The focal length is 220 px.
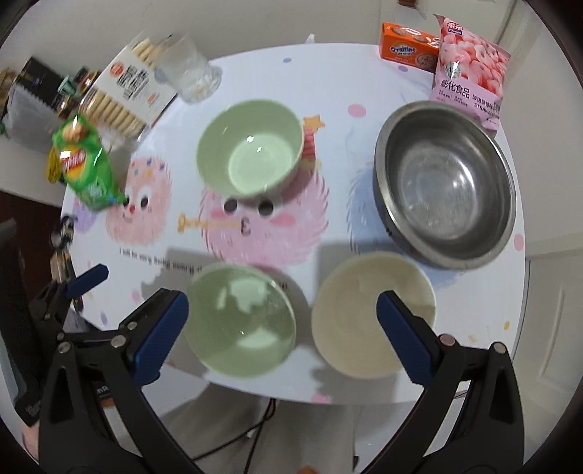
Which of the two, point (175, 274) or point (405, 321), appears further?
point (175, 274)

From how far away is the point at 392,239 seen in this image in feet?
0.73

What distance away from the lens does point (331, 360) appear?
0.16m

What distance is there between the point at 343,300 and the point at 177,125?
35.8cm

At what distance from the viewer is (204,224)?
0.27 m

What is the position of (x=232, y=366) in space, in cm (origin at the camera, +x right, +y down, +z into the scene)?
(-4.9, 13.8, 19.2)

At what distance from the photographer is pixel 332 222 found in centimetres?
24.0

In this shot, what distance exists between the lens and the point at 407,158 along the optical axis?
0.732ft

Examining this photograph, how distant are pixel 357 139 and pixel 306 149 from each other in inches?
2.55

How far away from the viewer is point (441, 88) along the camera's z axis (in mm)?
187

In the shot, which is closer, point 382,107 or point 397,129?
point 397,129

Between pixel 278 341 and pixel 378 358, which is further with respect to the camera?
pixel 278 341

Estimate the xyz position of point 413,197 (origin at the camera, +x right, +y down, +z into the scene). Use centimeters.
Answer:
(14.9, -3.6, 22.1)

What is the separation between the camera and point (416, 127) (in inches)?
7.97

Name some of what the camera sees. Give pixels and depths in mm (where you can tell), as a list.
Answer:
- steel bowl (444, 182): 214 mm
- orange box (407, 45)
- round table (364, 73): 261 mm
- green bowl (251, 147): 274 mm
- cream bowl (371, 313)

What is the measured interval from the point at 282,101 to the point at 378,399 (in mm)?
410

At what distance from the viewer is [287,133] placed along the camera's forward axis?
0.24 m

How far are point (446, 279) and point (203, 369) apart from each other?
0.32m
